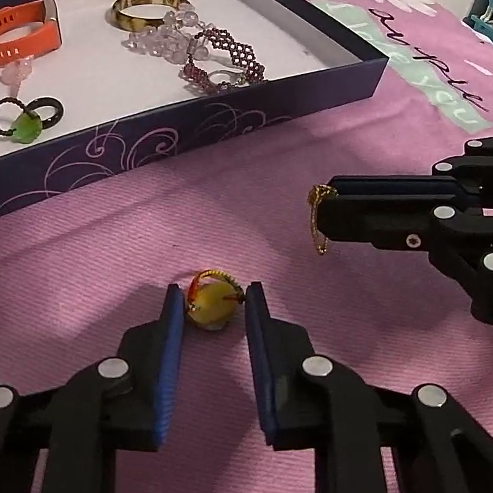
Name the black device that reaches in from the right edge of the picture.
A robotic gripper
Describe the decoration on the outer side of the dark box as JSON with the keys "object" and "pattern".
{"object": "dark box", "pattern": "swirling scrollwork"}
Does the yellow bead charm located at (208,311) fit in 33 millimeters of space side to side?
Yes.
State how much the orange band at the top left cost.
Can't tell from the photo
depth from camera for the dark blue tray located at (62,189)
Around 151 millimeters.
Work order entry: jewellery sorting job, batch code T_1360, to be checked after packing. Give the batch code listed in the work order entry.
The batch code listed is T_1360.
